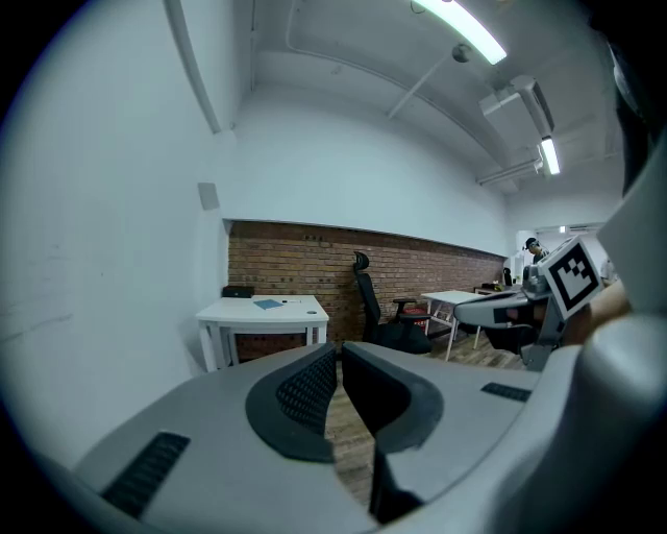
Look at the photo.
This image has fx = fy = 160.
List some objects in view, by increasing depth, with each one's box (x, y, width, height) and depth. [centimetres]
blue cloth: [254, 299, 29, 11], 106.8 cm
black office chair: [353, 251, 78, 103], 108.3 cm
black box: [221, 286, 33, 12], 115.7 cm

